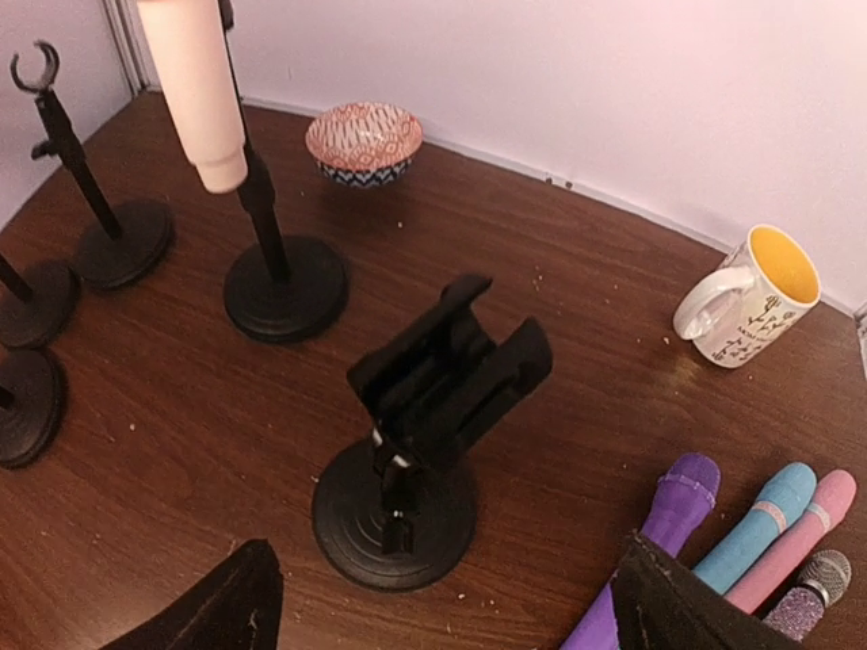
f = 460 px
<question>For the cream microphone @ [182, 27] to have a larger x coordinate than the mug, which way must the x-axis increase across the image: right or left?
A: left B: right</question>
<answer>A: left</answer>
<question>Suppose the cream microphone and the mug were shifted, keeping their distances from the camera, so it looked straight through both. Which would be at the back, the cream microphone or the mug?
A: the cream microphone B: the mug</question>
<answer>B: the mug</answer>
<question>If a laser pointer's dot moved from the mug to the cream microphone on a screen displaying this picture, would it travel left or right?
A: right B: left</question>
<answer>B: left</answer>
